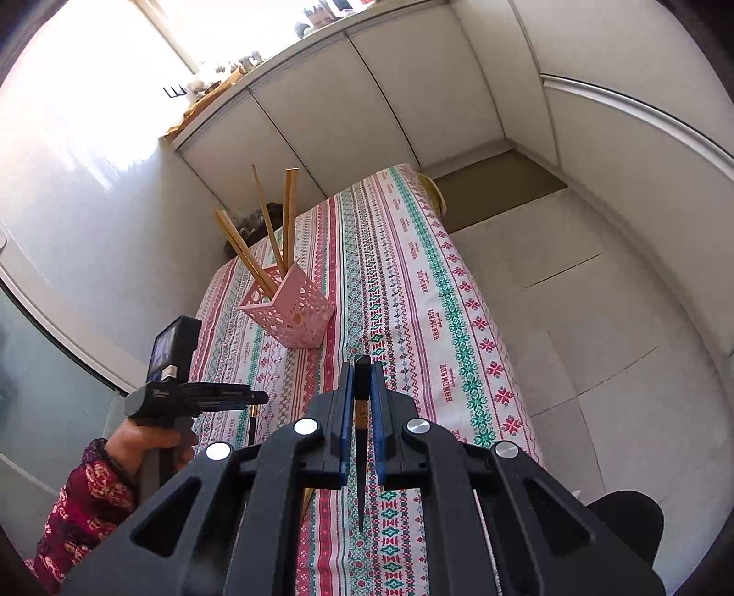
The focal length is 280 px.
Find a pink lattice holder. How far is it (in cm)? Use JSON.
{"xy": [297, 315], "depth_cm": 33.9}
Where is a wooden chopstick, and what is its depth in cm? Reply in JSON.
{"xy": [279, 257], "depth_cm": 33.4}
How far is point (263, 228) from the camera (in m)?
0.906
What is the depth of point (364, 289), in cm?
39.6
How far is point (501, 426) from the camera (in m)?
0.196
